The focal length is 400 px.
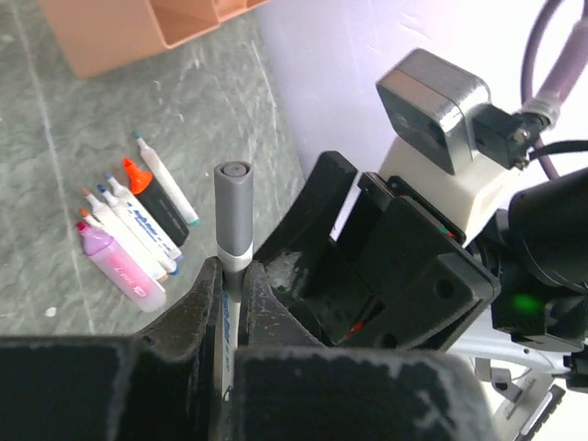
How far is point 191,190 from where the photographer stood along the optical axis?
0.406 m

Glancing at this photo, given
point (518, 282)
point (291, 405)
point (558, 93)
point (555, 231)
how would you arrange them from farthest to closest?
point (518, 282)
point (555, 231)
point (558, 93)
point (291, 405)

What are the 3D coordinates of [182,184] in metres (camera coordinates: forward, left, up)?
(0.394, 0.114, 0.037)

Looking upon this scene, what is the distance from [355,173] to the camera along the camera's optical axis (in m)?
0.198

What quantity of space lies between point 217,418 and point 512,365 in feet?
3.119

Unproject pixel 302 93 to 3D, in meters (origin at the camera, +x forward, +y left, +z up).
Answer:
(0.666, -0.013, 0.212)

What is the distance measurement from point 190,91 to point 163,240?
17.1 centimetres

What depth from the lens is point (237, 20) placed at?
0.521 metres

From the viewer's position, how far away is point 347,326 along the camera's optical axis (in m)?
0.211

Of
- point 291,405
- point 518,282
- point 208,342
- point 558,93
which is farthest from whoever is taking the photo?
point 518,282

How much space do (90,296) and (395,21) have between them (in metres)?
0.538

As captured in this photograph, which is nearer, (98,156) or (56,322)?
(56,322)

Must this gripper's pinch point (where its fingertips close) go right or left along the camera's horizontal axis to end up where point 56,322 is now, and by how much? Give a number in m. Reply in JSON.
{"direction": "left", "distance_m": 0.143}

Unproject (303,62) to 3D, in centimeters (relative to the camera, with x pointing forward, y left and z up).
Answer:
(64.5, -1.4, 25.6)

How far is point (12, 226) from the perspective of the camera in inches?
9.21

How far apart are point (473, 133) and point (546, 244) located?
0.284 feet

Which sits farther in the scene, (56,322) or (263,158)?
(263,158)

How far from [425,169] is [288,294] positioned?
9.9cm

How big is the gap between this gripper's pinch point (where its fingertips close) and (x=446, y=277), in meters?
0.080

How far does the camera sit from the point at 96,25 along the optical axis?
25.6 centimetres

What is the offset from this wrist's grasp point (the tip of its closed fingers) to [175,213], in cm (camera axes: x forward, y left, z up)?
(21.4, 9.0, 2.5)

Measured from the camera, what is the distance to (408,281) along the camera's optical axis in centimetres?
18.6

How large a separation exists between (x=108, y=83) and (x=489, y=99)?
0.283 m

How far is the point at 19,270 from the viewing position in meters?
0.236

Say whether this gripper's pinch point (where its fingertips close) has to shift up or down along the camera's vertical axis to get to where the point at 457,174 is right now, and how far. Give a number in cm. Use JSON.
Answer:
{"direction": "up", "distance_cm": 3.8}

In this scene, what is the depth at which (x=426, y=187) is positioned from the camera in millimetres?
190
